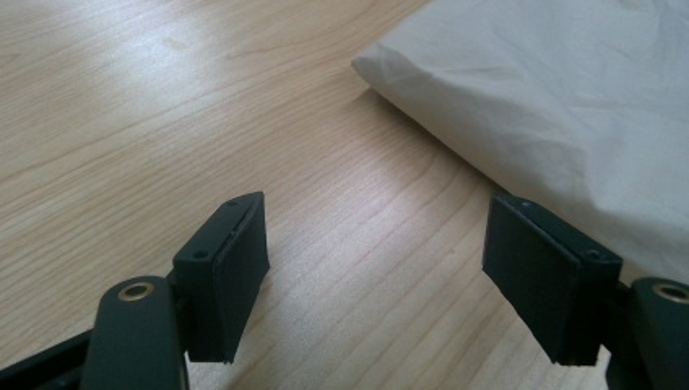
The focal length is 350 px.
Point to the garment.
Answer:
[561, 98]

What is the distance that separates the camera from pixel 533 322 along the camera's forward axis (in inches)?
2.99

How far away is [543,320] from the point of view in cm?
7.3

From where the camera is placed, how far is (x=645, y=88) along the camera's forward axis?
144 millimetres

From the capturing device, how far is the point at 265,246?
110 millimetres

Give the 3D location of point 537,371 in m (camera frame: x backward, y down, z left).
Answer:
(-0.102, 0.051, -0.056)

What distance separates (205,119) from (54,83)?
0.065 metres

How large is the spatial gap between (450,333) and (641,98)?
0.408ft

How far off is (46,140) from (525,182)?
0.551 ft

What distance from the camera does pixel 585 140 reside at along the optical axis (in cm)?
10.1

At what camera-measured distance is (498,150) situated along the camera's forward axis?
0.362 ft

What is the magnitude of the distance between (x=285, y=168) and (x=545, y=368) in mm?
105

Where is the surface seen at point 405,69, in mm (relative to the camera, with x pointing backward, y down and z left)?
(-121, -43, -21)

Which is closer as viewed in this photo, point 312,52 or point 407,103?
point 407,103

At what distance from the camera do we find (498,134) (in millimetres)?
108

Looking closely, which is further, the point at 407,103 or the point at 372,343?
the point at 407,103

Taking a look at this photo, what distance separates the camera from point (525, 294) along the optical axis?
78 millimetres

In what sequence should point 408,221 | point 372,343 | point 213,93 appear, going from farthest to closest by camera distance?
1. point 213,93
2. point 408,221
3. point 372,343
